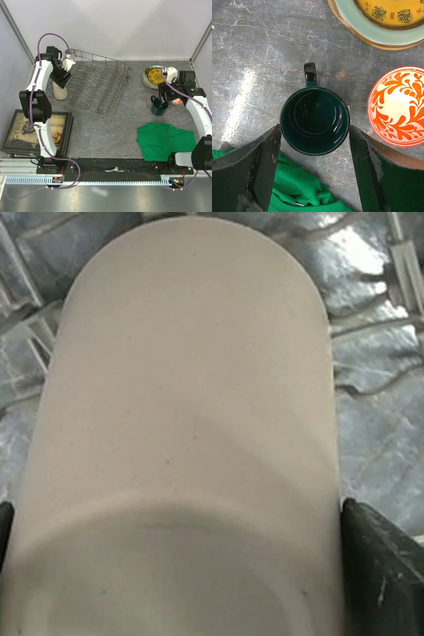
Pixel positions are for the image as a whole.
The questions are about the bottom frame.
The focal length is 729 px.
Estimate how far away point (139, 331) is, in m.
0.158
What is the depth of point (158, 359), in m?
0.148
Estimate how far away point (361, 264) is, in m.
0.232
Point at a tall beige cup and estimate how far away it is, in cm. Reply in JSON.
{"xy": [178, 461], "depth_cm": 12.4}
